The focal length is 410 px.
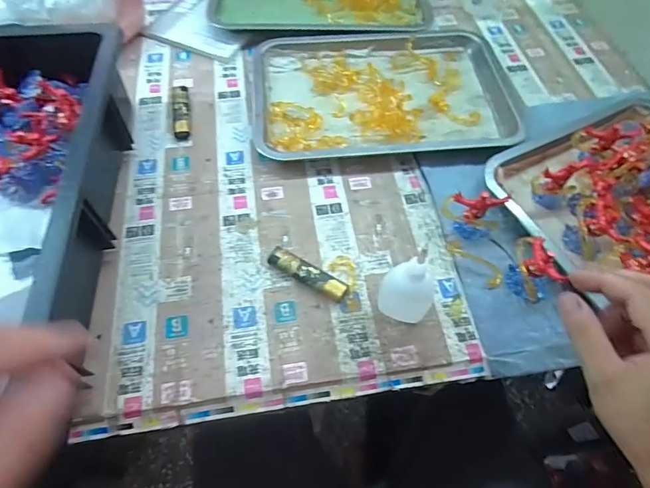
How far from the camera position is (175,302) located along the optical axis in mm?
375

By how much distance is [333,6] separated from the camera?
590mm

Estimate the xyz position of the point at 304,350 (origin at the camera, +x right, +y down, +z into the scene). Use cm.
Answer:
(-1.7, 9.1, 35.5)

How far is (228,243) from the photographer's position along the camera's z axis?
407 mm

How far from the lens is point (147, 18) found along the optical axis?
1.906ft

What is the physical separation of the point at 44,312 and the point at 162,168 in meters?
0.223

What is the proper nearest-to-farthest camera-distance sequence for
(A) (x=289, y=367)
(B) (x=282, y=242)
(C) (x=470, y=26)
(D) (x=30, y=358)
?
(D) (x=30, y=358) → (A) (x=289, y=367) → (B) (x=282, y=242) → (C) (x=470, y=26)

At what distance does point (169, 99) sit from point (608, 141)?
49.9 cm

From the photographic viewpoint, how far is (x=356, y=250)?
405 millimetres

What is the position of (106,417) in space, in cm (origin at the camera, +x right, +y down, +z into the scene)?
(-17.4, 13.7, 32.6)

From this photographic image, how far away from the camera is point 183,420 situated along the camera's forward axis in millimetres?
332

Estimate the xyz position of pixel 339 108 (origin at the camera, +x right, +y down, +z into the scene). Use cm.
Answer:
(1.7, -16.3, 49.5)

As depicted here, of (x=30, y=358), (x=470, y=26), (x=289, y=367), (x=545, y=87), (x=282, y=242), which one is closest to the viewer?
(x=30, y=358)

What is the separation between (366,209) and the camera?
431mm

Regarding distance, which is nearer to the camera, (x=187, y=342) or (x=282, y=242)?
(x=187, y=342)

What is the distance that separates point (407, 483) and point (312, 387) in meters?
0.216

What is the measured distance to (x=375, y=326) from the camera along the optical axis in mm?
368

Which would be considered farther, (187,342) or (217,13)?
(217,13)

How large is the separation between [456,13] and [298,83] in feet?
0.935

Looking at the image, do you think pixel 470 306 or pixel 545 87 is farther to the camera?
pixel 545 87

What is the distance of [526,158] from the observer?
1.470ft

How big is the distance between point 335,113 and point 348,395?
1.049 ft

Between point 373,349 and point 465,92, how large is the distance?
353 millimetres
